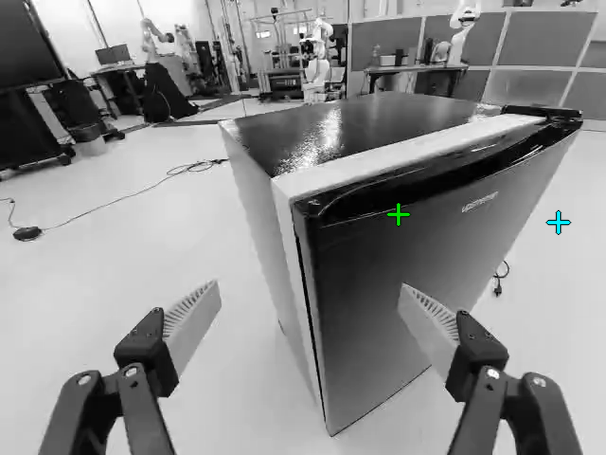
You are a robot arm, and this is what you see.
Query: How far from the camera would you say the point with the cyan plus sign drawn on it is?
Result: 1389mm.
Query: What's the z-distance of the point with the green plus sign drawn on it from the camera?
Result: 226mm.
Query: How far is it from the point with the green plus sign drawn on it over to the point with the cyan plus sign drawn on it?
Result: 1876mm.
